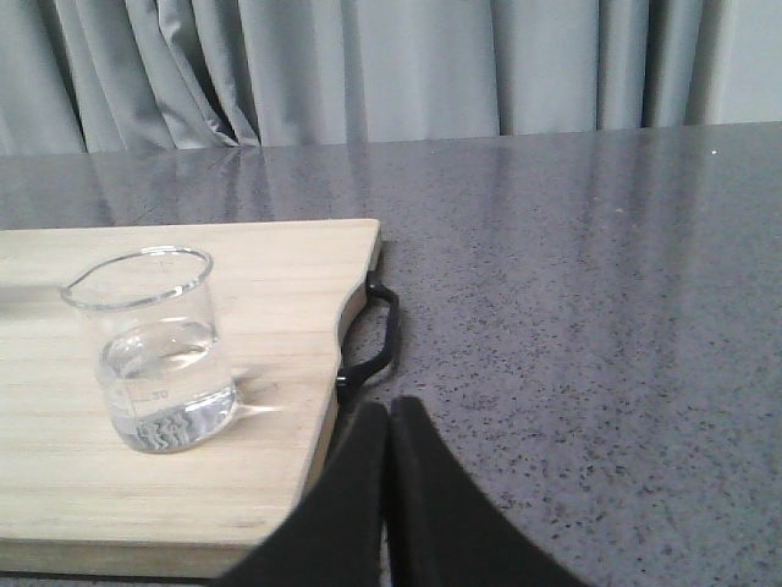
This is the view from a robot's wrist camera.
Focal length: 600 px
- the black handle at (394, 332) offset from the fingertips along pointing direction: 17 centimeters.
